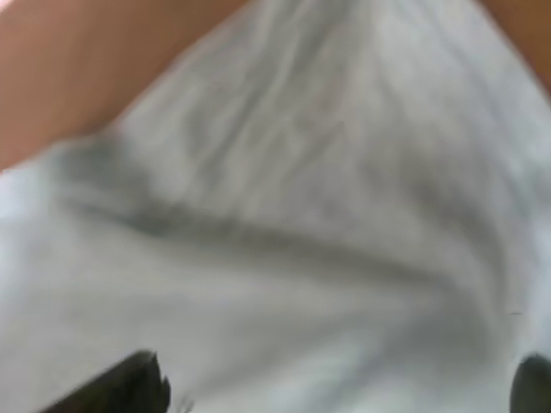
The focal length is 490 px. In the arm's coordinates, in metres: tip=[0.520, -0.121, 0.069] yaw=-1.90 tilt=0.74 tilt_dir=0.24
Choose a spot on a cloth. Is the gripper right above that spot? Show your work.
Cloth: at (330, 227)
Going straight down, the gripper lands at: (432, 343)
Gap right in the image ≈ -0.036 m
Gap up in the image ≈ 0.038 m
Image right, in the arm's axes = (cos(yaw), sin(yaw)) = (cos(-1.90), sin(-1.90)) = (-0.323, -0.946)
Image up, in the arm's axes = (-sin(yaw), cos(yaw)) = (0.946, -0.323)
Move = gap right × image right + gap up × image up = -0.036 × (-0.323, -0.946) + 0.038 × (0.946, -0.323) = (0.048, 0.022) m
Goal = tip + move = (0.520, -0.121) + (0.048, 0.022) = (0.568, -0.099) m
Length of the move = √(0.048² + 0.022²) = 0.053 m
Lined up (within 0.02 m)? 0.053 ≥ 0.02, so no
